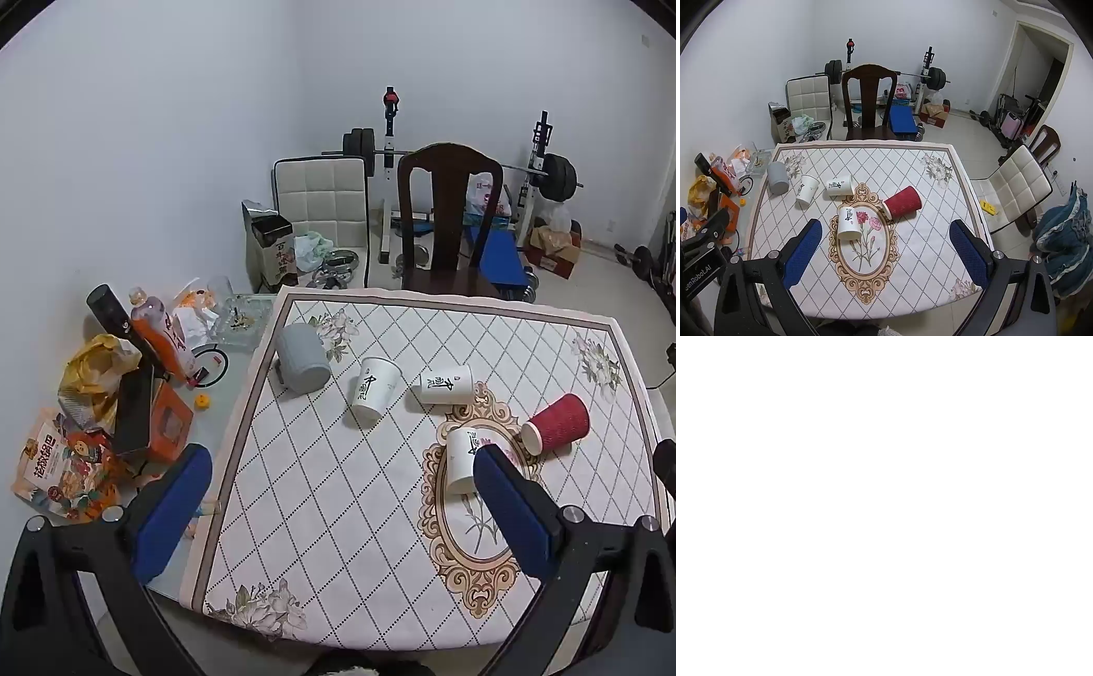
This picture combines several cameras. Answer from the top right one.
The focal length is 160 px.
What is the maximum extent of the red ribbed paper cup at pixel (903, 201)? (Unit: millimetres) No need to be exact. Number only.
121
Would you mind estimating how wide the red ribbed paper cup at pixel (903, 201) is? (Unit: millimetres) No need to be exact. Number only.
77
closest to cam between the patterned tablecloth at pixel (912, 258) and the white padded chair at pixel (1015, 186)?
patterned tablecloth
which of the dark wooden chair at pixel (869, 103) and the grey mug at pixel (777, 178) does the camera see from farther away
dark wooden chair
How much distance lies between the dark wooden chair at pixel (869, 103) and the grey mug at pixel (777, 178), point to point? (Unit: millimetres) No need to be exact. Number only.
948
